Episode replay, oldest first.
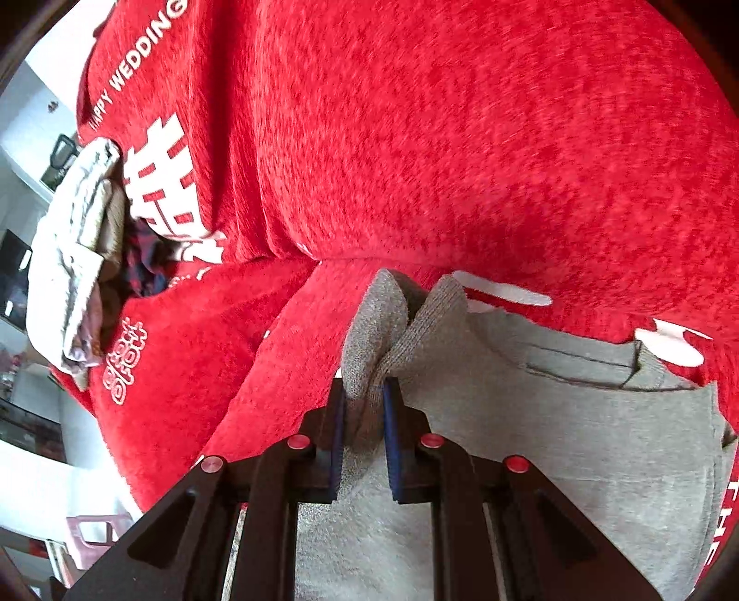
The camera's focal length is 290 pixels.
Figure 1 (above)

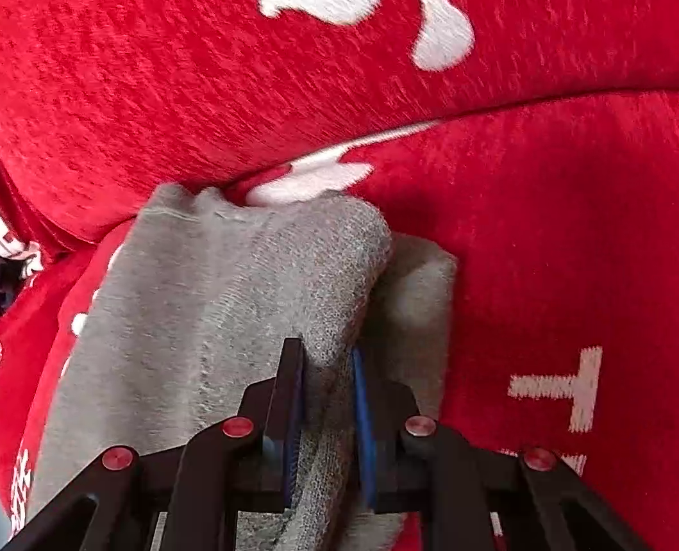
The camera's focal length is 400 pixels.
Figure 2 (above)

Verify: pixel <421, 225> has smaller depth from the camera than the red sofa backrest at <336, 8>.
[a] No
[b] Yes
[a] No
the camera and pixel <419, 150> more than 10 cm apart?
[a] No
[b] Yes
[b] Yes
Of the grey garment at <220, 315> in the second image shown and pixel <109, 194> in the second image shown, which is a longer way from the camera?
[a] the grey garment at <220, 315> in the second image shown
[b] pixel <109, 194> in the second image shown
[b] pixel <109, 194> in the second image shown
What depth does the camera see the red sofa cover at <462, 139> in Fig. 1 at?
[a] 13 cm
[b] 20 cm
[a] 13 cm
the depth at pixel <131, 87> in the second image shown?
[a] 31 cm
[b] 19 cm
[b] 19 cm
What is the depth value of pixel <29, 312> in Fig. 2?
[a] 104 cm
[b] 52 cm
[b] 52 cm
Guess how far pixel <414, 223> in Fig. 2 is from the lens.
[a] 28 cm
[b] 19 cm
[b] 19 cm
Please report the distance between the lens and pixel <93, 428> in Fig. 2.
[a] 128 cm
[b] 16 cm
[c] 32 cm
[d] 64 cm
[b] 16 cm
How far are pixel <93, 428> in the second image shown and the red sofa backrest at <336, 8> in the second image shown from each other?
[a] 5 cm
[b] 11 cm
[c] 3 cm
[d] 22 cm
[d] 22 cm
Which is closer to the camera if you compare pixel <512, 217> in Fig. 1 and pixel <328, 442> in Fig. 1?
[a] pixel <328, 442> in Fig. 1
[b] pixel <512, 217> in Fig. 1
[a] pixel <328, 442> in Fig. 1
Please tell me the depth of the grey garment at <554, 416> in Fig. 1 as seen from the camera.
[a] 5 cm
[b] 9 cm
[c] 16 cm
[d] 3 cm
[c] 16 cm
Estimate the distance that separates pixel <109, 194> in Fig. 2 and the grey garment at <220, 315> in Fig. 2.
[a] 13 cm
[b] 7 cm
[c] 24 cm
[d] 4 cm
[c] 24 cm
